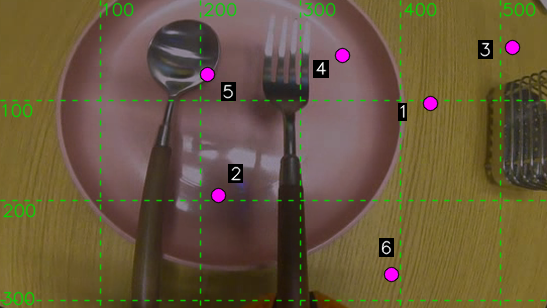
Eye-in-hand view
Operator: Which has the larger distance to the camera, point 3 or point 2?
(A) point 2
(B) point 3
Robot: B
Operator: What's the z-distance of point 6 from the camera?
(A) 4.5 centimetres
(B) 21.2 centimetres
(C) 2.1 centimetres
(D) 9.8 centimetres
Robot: B
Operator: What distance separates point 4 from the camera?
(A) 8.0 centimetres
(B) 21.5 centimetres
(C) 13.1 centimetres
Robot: B
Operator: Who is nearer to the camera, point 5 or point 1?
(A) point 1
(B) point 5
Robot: B
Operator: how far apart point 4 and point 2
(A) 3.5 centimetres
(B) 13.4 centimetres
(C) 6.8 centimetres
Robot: B
